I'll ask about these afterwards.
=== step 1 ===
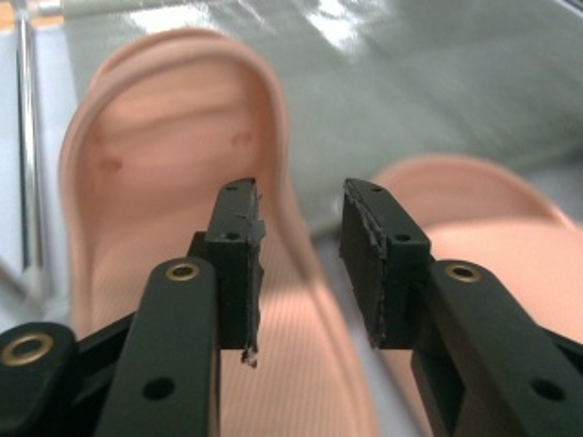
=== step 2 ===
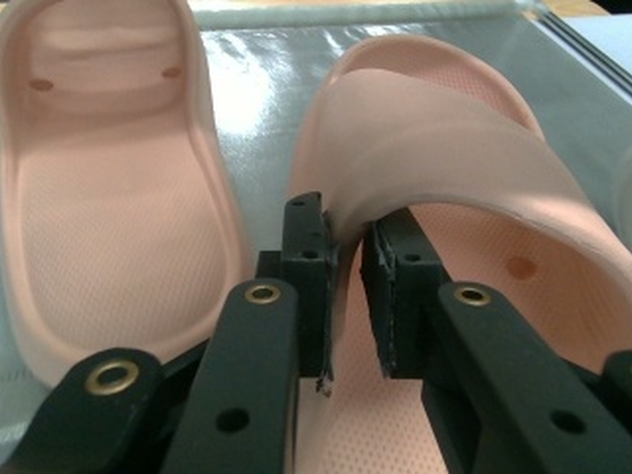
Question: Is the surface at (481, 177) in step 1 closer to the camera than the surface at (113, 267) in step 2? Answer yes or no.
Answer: no

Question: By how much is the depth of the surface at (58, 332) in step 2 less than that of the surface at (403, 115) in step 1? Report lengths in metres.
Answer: 0.125 metres

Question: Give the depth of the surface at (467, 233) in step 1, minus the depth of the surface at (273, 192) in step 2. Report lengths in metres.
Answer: -0.087 metres

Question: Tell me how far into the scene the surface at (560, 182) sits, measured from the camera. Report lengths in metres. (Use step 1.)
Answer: 0.238 metres

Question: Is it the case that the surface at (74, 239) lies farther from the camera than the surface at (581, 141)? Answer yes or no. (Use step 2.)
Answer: no

